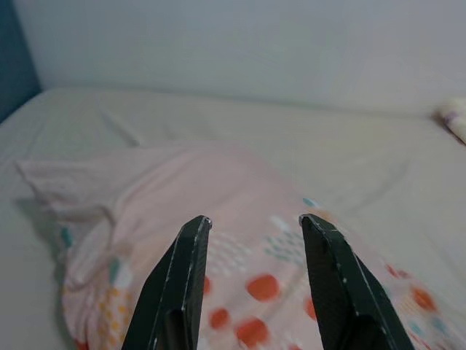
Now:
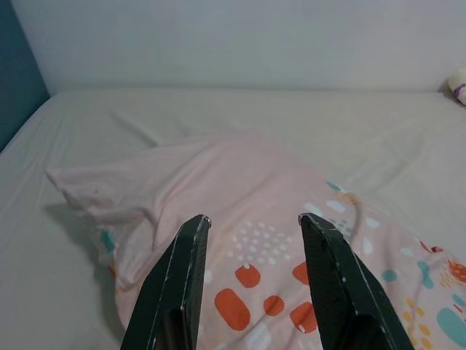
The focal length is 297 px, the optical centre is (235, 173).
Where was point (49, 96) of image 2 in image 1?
[40, 90]
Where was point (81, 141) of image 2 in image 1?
[65, 137]
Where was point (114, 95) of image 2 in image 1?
[106, 95]
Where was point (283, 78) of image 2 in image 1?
[276, 92]
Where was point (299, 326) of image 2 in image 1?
[241, 343]
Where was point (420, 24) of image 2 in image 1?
[414, 51]
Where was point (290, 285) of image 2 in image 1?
[241, 298]
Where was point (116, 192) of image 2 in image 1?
[83, 189]
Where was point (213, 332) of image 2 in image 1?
hidden
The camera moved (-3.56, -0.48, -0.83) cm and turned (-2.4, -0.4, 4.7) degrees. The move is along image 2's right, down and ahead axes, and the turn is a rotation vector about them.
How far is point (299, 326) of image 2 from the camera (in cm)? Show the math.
Match in image 1: (241, 343)
Lens distortion: small
With the camera's turn undone = (241, 343) rotated by (2.4, 0.4, -4.7) degrees = (256, 326)
Parallax in x = 256 - 299 = -43 px
Pixels from centre = 256 - 235 = 21 px
Depth = (focal length * move right - pixels from centre * move ahead) / parallax = (297 * (-3.56) - 21 * (-0.83)) / (-43) = (-1057.32 - (-17.43)) / (-43) = -1039.89 / (-43) = 24.2 cm
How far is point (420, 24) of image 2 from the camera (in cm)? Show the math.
Match in image 1: (414, 51)
Lens distortion: small
With the camera's turn undone = (414, 51) rotated by (2.4, 0.4, -4.7) degrees = (409, 21)
Parallax in x = 409 - 420 = -11 px
Pixels from centre = 409 - 235 = 174 px
Depth = (focal length * move right - pixels from centre * move ahead) / parallax = (297 * (-3.56) - 174 * (-0.83)) / (-11) = (-1057.32 - (-144.42)) / (-11) = -912.9 / (-11) = 83.0 cm
